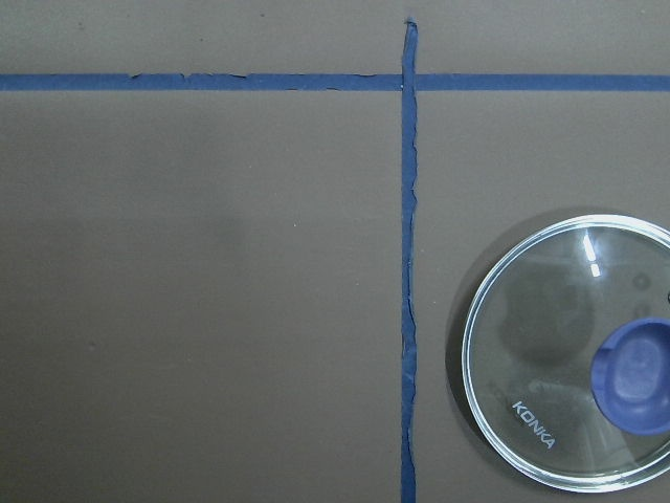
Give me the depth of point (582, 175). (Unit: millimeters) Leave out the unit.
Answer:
301
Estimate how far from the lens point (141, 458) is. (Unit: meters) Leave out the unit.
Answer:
0.304
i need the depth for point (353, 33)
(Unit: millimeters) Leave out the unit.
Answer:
293
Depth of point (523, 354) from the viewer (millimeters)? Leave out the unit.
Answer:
303
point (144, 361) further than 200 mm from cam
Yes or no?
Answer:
yes
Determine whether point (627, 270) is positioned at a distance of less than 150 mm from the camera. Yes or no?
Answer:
no
